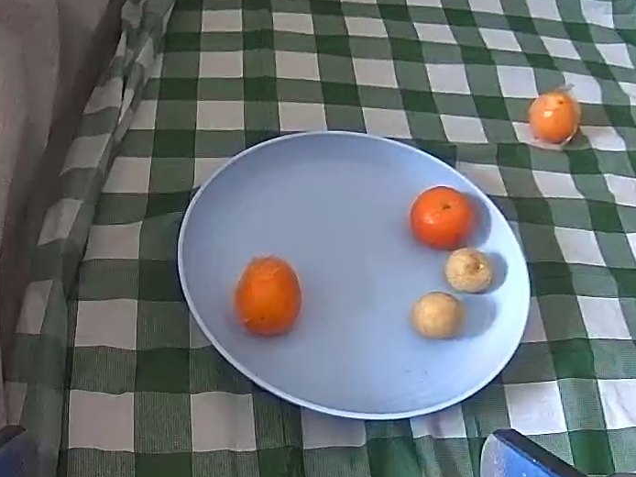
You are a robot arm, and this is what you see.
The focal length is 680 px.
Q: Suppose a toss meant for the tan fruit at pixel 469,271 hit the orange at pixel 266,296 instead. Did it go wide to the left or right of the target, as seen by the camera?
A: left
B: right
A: A: left
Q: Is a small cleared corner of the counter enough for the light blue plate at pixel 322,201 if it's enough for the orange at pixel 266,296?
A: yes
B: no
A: B: no
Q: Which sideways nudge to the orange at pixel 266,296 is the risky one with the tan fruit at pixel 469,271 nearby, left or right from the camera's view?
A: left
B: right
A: B: right
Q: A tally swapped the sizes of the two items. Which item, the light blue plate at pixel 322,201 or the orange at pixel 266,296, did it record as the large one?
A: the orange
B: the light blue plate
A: A: the orange
